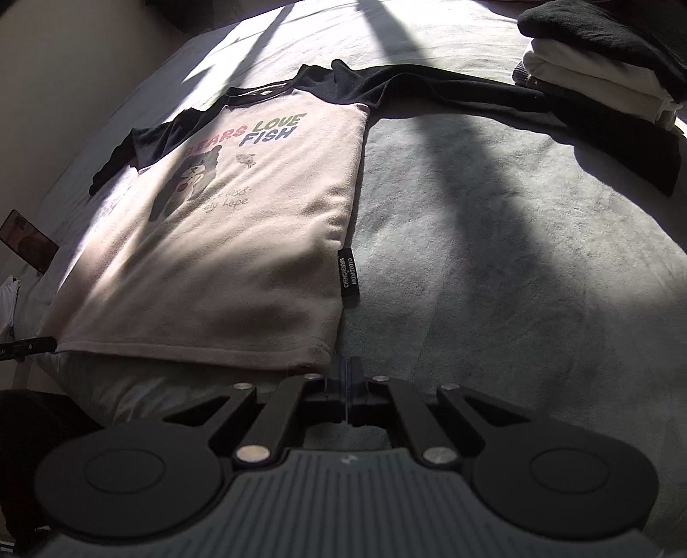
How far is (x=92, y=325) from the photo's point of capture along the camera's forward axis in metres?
0.275

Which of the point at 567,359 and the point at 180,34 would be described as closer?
the point at 567,359

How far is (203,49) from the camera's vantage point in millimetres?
1000

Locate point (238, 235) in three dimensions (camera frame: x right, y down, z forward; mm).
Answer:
(-97, -44, 271)

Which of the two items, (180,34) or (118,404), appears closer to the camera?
(118,404)

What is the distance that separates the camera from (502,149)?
24.4cm

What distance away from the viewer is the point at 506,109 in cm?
26.2

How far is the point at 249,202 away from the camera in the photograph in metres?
0.294

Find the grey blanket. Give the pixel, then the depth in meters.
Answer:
(515,258), 0.191 meters

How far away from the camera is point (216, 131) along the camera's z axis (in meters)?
0.420

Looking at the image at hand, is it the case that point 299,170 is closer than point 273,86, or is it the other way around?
point 299,170

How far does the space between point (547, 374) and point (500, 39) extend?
52.3 centimetres

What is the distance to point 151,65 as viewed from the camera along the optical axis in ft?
5.122

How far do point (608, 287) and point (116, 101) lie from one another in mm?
2416

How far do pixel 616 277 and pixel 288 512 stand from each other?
22.9 centimetres

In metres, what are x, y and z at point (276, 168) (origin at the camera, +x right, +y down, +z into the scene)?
(-0.074, -0.121, 0.312)

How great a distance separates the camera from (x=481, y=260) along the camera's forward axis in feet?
0.649

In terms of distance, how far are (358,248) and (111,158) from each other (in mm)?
653
